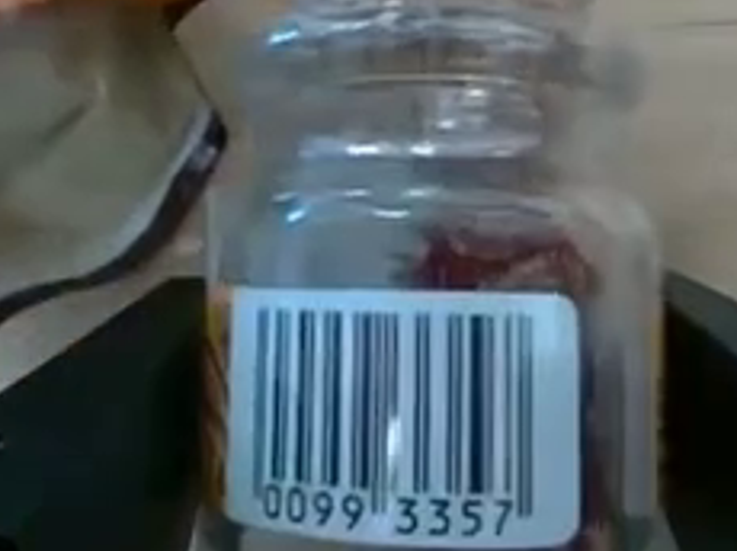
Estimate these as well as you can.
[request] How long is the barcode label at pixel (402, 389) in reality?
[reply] It's about 2.6 cm long.
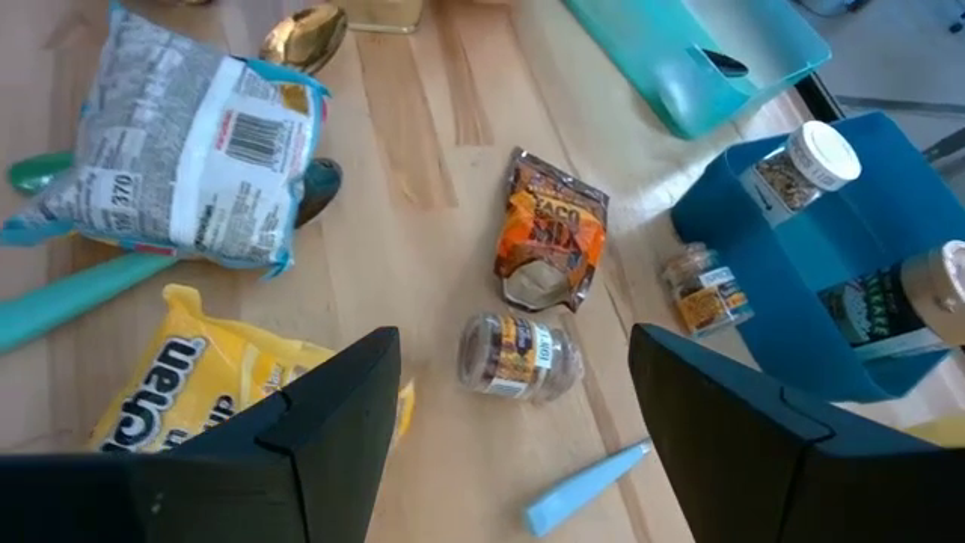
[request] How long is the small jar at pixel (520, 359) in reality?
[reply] It's about 6.6 cm long.
